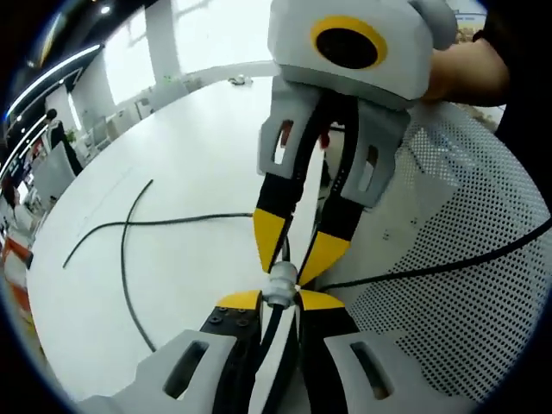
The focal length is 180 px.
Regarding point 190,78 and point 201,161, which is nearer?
point 201,161

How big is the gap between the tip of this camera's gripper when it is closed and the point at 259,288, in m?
0.109

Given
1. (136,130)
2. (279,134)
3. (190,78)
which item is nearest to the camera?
(279,134)

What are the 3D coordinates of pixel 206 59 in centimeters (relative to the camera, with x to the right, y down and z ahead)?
(-95.5, -198.4, 169.8)

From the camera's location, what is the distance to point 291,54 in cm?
6.1

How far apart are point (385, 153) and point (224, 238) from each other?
239 millimetres

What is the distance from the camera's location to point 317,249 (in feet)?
0.350

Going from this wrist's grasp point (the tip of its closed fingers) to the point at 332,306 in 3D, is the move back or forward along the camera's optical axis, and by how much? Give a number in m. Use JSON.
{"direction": "back", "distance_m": 0.033}

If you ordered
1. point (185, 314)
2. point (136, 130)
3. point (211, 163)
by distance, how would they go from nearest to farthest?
point (185, 314)
point (211, 163)
point (136, 130)

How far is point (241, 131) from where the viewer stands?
516 mm

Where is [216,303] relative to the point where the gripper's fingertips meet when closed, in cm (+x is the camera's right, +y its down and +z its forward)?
(-8.1, 6.1, 8.2)

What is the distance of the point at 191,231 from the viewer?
0.274m

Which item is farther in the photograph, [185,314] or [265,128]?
[185,314]

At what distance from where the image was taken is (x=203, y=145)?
1.560 ft

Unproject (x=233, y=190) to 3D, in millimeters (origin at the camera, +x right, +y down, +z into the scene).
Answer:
(-84, -34, 335)

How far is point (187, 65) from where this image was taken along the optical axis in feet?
5.744

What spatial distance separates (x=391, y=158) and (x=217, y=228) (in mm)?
256

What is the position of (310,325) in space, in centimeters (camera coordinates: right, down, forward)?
(1.4, 5.2, 6.8)

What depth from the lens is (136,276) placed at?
0.700 ft

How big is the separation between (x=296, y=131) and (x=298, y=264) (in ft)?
0.597

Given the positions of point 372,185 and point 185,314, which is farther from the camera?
point 185,314

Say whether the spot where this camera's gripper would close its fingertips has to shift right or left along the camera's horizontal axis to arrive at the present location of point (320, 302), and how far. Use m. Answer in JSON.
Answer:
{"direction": "right", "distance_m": 0.020}

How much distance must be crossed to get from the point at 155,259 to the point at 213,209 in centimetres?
13.4

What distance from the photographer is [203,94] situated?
1.092 m

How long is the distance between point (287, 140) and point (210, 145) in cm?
43.1

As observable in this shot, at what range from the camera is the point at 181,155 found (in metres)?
0.445

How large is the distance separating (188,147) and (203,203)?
271 mm
